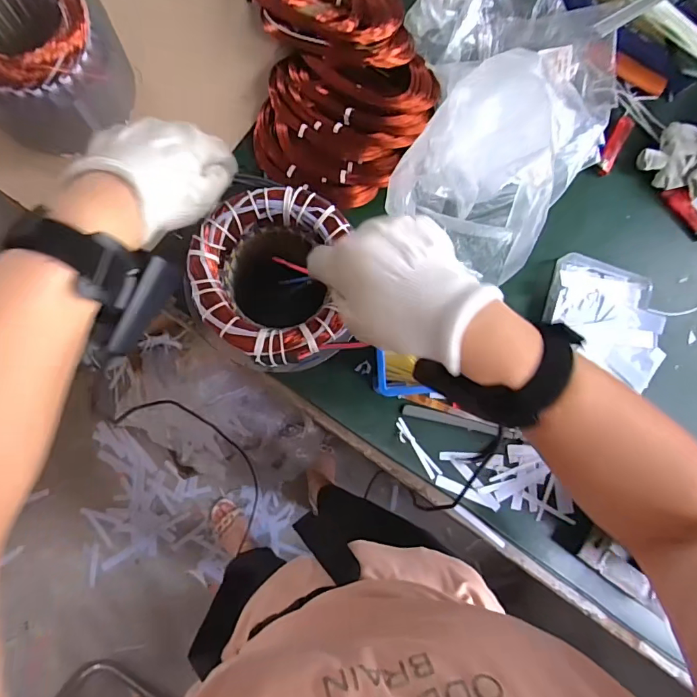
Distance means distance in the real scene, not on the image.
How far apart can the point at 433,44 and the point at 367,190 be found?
199 mm

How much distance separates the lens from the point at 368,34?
0.548 metres

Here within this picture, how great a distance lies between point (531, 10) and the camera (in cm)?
56.4

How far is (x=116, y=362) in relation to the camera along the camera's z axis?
129.6 centimetres

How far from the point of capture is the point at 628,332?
0.570 m

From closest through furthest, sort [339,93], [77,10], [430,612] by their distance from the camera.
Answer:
[430,612]
[77,10]
[339,93]

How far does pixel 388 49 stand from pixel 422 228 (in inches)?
16.00

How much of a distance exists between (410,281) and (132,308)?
0.177m

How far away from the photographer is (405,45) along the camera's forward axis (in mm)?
557

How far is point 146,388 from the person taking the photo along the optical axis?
966 mm

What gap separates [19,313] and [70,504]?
1.334 m

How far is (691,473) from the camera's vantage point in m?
0.251

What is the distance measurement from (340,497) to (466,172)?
2.595 feet

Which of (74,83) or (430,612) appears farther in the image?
(74,83)

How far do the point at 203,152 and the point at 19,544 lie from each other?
1.340 meters

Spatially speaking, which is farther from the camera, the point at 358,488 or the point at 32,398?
the point at 358,488

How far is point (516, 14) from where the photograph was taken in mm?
566

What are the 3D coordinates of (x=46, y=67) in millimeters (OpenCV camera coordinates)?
(-261, -243, 395)

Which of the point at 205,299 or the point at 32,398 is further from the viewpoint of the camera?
the point at 205,299

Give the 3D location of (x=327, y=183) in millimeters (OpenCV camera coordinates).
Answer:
(-25, -198, 549)

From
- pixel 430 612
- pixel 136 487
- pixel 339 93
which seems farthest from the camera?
pixel 136 487

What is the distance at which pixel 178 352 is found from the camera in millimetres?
1068

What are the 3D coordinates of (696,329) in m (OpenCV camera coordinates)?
(0.471, -0.026, 0.619)
